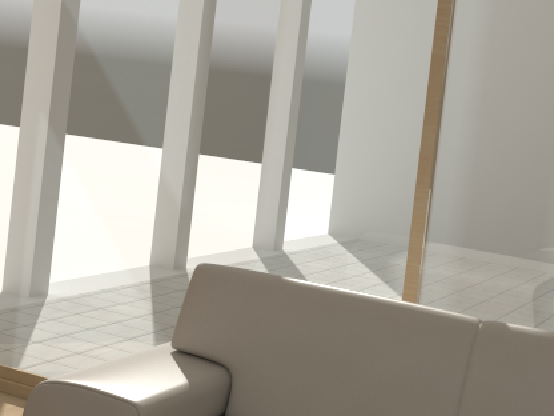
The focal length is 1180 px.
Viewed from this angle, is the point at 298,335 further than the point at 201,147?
No

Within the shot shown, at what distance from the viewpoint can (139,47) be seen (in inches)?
184

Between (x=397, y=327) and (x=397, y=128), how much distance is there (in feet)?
3.47

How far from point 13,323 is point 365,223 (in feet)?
5.32

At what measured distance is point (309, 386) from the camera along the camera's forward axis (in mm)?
3422

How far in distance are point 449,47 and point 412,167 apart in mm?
439

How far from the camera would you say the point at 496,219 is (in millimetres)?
4115

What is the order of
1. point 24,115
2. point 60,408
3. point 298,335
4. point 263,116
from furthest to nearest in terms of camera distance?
1. point 24,115
2. point 263,116
3. point 298,335
4. point 60,408

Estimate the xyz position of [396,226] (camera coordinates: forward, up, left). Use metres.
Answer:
(4.28, -0.06, -0.42)

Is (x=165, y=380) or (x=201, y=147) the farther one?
(x=201, y=147)

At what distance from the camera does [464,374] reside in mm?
3293

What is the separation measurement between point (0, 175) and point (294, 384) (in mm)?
2052

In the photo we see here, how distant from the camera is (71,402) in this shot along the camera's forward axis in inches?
123

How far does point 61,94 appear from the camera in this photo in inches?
190

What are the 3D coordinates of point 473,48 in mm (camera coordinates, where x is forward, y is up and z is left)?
(4114, 546, -667)

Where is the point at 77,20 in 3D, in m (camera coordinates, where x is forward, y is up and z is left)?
(4.77, 0.77, 0.82)

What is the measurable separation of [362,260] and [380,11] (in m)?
0.90

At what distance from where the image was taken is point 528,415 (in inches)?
126

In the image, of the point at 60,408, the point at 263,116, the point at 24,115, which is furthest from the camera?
the point at 24,115

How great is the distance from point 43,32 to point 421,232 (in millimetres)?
1792

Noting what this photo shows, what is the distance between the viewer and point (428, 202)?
421 centimetres

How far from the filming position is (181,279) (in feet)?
15.2
